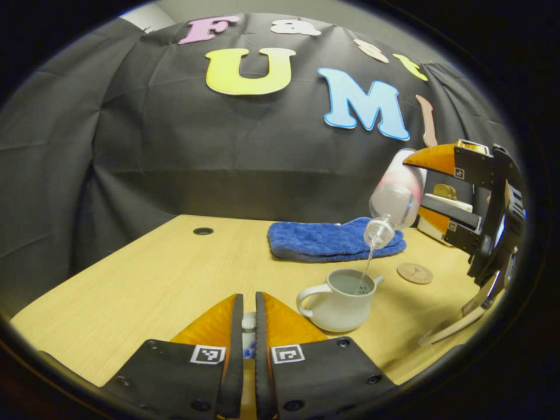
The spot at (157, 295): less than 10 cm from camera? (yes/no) no
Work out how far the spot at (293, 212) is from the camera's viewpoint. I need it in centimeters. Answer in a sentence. The distance between the lens and the spot at (293, 212) is 63.5 cm.
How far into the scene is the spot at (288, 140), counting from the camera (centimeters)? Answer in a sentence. The spot at (288, 140) is at a depth of 57.4 cm.
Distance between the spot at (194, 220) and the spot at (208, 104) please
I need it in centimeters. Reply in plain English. Straight-line distance, the spot at (194, 220) to the spot at (208, 104): 45.5 cm.
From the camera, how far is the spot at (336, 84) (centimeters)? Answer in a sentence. The camera sees the spot at (336, 84) at a depth of 54.2 cm.
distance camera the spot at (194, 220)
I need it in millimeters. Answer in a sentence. The distance from the camera to the spot at (194, 220) is 569 mm.
